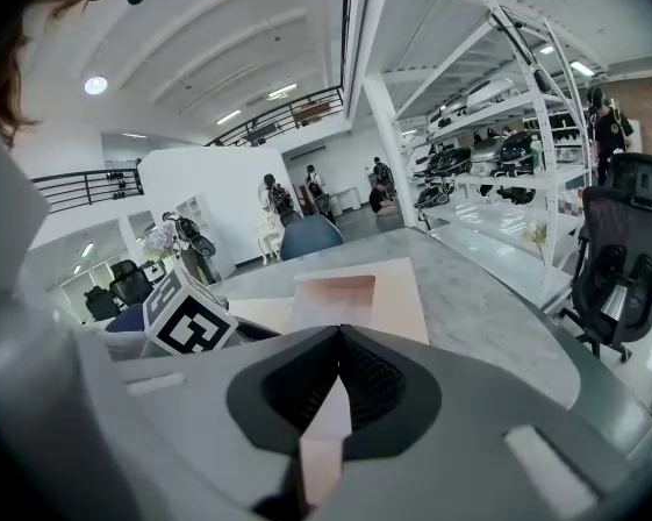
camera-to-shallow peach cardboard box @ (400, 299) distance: 0.7 feet.
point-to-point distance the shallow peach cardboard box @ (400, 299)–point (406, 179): 8.0 feet.
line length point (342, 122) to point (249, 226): 11.5 feet.
